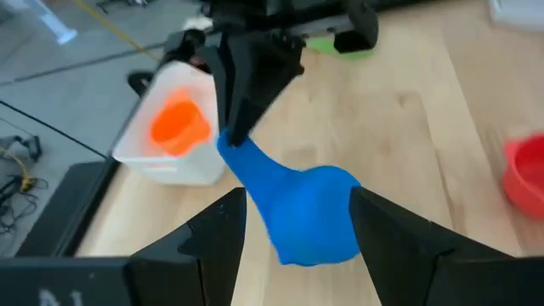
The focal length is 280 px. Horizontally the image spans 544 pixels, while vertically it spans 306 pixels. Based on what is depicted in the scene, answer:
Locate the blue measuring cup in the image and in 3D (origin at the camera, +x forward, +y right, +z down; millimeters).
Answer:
(310,212), at (195, 26, 40)

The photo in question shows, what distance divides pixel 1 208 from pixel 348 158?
8.578 ft

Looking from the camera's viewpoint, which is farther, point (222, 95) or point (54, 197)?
point (54, 197)

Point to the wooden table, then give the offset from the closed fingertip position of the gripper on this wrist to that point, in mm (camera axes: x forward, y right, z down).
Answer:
(408, 110), offset (248, 165, -78)

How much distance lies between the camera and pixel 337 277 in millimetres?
272

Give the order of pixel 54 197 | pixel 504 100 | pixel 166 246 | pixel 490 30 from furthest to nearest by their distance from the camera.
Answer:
1. pixel 54 197
2. pixel 490 30
3. pixel 504 100
4. pixel 166 246

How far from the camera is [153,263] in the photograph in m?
0.042

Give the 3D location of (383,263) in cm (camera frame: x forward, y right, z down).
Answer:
(8.0, 3.2, 3.2)

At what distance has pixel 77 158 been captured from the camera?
200.4 cm

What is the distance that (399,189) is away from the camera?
11.93 inches

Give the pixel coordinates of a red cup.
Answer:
[524, 174]

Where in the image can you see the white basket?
(161, 157)

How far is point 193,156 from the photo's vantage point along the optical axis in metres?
0.341

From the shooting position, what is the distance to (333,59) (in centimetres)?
46.5

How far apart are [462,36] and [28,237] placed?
230.3 cm

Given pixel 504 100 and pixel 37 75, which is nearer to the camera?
pixel 504 100

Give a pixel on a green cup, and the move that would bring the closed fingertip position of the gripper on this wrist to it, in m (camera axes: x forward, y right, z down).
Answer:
(321, 44), offset (0.380, 0.074, -0.217)

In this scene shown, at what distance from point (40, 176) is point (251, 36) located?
2.534 meters

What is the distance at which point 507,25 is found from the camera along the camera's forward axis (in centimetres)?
38.4

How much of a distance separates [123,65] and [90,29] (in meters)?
1.589

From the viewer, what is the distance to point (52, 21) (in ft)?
11.500

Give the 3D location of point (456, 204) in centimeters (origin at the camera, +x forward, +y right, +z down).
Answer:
(27.5, 18.4, 4.9)

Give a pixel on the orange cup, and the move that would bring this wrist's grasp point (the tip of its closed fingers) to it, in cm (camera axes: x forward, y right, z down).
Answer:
(178, 123), offset (32.5, -16.1, -7.0)
